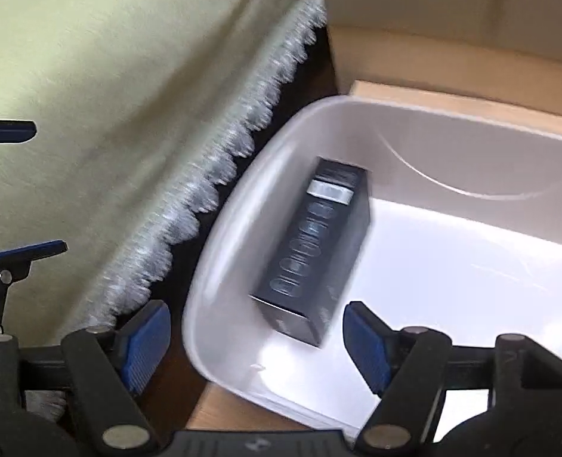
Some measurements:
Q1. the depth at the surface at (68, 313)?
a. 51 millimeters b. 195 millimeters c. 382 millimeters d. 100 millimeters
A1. c

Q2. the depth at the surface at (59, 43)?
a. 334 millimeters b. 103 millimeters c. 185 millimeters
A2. a

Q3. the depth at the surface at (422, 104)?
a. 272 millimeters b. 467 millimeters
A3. b

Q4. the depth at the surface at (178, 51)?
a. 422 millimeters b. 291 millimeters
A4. a

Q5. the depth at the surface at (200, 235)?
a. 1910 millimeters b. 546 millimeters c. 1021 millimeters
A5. b

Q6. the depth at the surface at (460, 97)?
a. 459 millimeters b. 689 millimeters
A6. a

